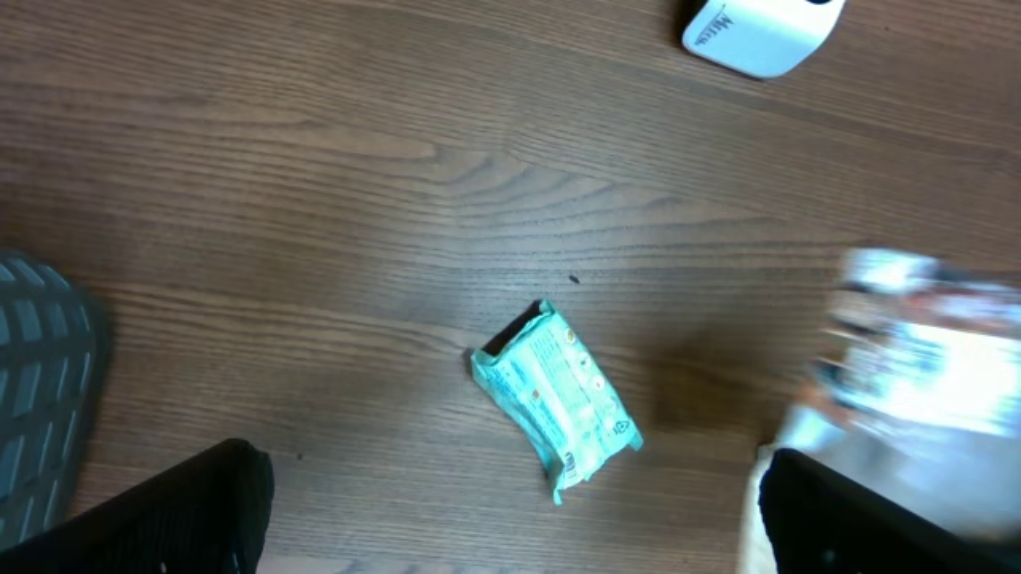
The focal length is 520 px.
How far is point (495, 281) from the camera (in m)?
0.362
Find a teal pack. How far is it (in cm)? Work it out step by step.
Pixel: (544, 381)
Endpoints: (512, 337), (599, 467)
Apparent size = √((599 - 512)² + (467 - 337)²) = 156 px
Physical size ≈ 10.9 cm
Distance = focal length · physical size / apparent size = 520 · 10.9 / 156 = 36.3 cm
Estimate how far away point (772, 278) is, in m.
0.406
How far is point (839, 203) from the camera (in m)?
0.419
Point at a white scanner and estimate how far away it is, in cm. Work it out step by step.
Pixel: (756, 37)
Endpoints: (683, 39), (823, 39)
Apparent size = 823 - 683 = 140 px
Physical size ≈ 9.3 cm
Distance = focal length · physical size / apparent size = 520 · 9.3 / 140 = 34.5 cm
